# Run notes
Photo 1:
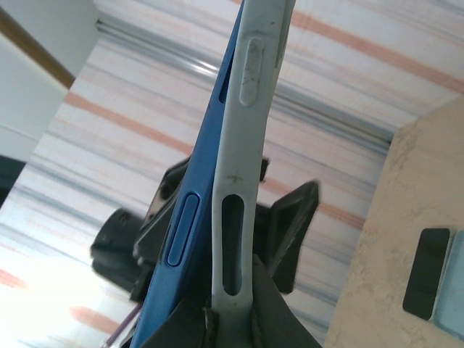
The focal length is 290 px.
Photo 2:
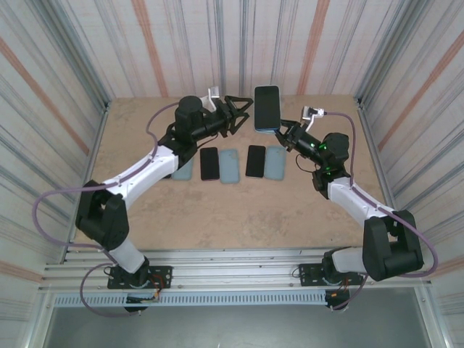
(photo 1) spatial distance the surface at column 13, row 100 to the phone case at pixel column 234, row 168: 2.72 m
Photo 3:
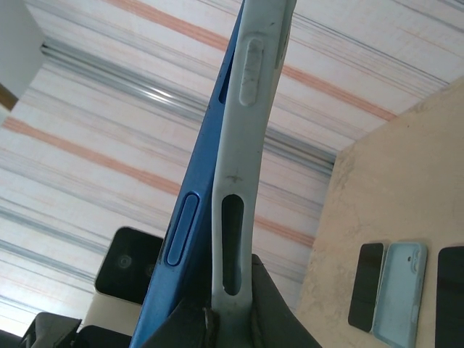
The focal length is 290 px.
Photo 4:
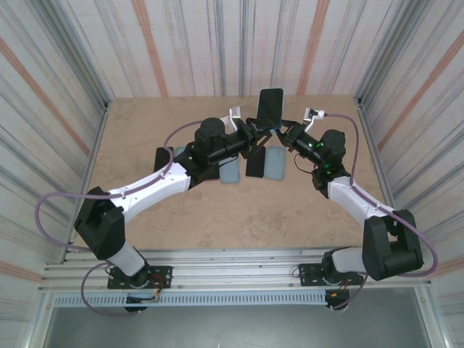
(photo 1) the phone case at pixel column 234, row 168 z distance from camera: 0.07 m
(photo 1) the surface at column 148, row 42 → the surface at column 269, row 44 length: 0.91 m
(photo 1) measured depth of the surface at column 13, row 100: 2.15 m
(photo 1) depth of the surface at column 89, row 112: 0.85 m
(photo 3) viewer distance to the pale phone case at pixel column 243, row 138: 0.07 m
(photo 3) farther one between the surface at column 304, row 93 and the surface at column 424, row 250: the surface at column 304, row 93
